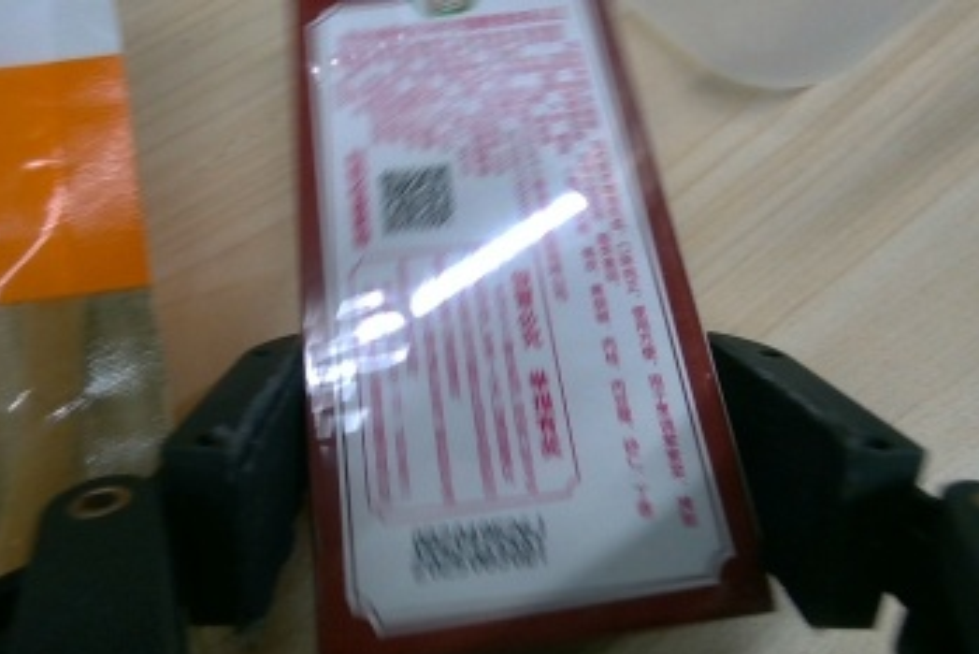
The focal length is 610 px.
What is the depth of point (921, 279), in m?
0.116
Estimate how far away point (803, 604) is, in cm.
7.1
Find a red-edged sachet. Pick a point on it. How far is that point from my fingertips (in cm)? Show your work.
Where the fingertips would meet: at (509, 371), depth ≈ 11.2 cm
Red-edged sachet: at (497, 301), depth ≈ 8.5 cm
Forward = object depth - fingertip depth = 8.5 - 11.2 = -2.7 cm
Right of the fingertips ≈ -0.4 cm
Down from the fingertips ≈ -1.1 cm
Distance = √(forward² + right² + down²) = √((-2.7)² + (-0.4)² + (-1.1)²) = 2.9 cm
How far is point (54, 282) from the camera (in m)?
0.084
